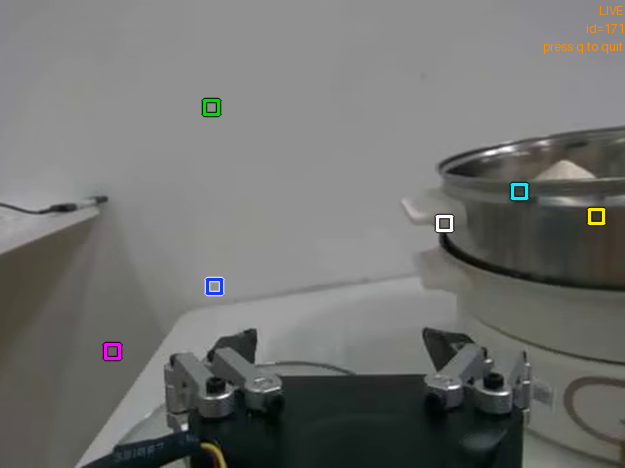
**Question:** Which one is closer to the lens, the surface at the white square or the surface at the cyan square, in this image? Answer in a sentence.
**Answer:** Comparing the surface at the white square with the surface at the cyan square, the nearer to the camera is the surface at the cyan square.

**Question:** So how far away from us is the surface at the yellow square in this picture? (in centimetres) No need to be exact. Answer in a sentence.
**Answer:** Along the camera's viewing axis, the surface at the yellow square is 25 cm out.

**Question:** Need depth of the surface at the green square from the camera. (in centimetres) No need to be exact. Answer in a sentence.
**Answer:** The surface at the green square has a depth from the camera of 66 cm.

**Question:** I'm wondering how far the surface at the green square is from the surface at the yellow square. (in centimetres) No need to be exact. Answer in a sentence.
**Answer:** The surface at the yellow square and the surface at the green square sit about 56 cm from each other.

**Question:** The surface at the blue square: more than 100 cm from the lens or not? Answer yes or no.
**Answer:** no

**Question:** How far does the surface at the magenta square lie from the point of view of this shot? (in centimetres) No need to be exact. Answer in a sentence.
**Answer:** The camera sees the surface at the magenta square at a depth of 77 cm.

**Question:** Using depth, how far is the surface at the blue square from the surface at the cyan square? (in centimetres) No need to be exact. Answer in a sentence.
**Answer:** The actual distance between the surface at the blue square and the surface at the cyan square is close to 56 cm.

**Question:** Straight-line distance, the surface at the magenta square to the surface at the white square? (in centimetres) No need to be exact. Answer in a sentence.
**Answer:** The distance of the surface at the magenta square from the surface at the white square is about 68 cm.

